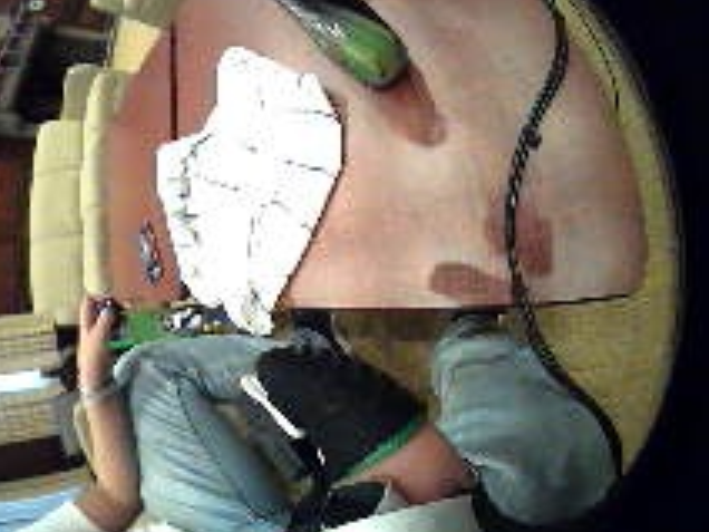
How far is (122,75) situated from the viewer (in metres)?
1.03

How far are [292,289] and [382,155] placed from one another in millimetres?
173

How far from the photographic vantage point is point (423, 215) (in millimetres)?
228

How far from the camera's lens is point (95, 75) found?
89.0 cm

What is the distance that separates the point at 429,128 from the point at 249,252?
237 mm

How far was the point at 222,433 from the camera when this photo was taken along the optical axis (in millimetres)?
343

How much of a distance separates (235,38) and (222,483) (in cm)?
71.8

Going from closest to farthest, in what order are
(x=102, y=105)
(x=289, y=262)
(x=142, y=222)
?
(x=289, y=262)
(x=142, y=222)
(x=102, y=105)

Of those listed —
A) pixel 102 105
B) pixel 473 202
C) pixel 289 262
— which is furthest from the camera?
pixel 102 105

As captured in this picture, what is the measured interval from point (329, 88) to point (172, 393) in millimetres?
520

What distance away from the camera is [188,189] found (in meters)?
0.28

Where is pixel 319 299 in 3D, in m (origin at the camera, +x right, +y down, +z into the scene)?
(-0.036, 0.036, 0.281)

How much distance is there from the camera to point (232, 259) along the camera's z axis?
30.2 cm

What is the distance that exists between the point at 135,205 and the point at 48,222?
4.991ft

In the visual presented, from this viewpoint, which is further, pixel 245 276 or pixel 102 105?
pixel 102 105

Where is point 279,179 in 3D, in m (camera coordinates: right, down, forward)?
(-0.076, -0.095, 0.266)

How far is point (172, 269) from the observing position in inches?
17.00

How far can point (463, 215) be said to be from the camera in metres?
0.21

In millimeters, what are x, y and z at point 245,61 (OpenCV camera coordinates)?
(-117, -282, 274)

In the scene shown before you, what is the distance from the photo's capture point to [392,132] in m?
0.23

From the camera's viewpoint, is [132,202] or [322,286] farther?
[132,202]

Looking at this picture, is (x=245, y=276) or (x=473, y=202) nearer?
(x=473, y=202)

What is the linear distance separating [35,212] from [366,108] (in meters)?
2.24
